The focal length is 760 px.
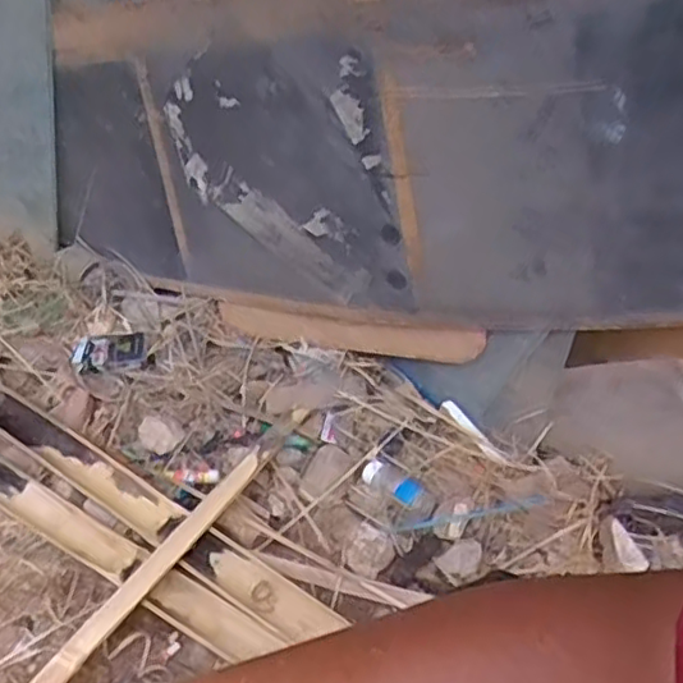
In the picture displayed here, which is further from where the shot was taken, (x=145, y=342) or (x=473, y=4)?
(x=145, y=342)

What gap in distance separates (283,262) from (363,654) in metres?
0.814

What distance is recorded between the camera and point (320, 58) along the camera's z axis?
0.874 metres

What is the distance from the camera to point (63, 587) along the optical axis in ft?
3.085

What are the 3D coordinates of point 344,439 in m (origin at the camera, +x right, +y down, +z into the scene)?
(0.004, 0.130, 1.019)

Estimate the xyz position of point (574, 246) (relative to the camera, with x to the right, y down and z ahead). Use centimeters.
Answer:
(26.4, -10.8, 86.0)

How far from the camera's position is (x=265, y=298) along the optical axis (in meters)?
1.149

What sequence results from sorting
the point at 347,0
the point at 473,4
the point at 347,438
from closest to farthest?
the point at 473,4 → the point at 347,0 → the point at 347,438

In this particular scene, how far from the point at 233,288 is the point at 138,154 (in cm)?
25.7

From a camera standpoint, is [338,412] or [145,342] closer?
[338,412]

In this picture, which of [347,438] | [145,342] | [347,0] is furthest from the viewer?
[145,342]

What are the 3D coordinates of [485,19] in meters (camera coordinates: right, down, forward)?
(0.139, -0.312, 0.734)

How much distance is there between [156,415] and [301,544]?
0.989 ft

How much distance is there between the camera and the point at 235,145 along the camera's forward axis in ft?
3.394

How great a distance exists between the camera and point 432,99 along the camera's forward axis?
83.1cm

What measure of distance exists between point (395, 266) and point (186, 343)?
395 mm

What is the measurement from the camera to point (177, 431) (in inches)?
42.16

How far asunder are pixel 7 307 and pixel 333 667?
45.19 inches

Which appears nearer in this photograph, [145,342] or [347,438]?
[347,438]

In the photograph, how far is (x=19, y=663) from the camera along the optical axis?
2.889 feet

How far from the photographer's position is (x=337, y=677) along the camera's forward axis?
0.297 meters

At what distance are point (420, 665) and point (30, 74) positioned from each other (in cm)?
125.9

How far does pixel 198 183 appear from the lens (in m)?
1.121
